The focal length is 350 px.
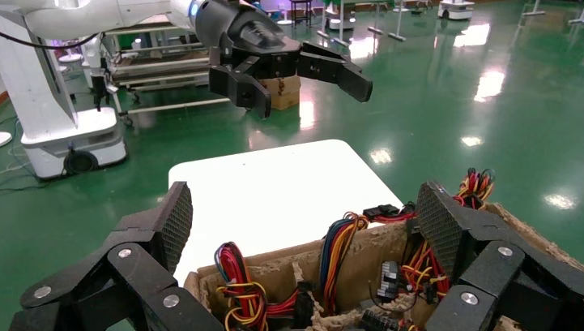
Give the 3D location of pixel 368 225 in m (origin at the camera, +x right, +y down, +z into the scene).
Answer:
(0.098, 0.078, 0.460)

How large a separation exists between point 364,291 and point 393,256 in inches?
2.42

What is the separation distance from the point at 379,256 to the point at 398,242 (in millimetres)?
30

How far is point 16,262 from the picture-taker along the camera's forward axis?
1.481m

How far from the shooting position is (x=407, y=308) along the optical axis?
1.181 ft

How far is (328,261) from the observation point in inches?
16.34

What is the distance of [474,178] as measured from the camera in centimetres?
44.0

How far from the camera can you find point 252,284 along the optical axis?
363 millimetres

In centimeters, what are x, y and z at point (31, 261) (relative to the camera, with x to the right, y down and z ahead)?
(-113.5, 41.8, 148.1)

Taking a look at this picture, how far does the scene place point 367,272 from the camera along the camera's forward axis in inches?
17.84

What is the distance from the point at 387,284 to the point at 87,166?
2.129 m

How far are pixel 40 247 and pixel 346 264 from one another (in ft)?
5.491

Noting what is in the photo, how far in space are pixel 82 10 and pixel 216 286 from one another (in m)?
0.421

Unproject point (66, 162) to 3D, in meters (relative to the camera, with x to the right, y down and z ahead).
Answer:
(-1.322, -0.017, 2.009)

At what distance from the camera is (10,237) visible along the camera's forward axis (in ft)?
5.294

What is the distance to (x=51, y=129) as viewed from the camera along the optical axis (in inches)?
74.74

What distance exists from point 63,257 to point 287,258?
1.508 m

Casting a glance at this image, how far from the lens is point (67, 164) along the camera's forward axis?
6.615 feet
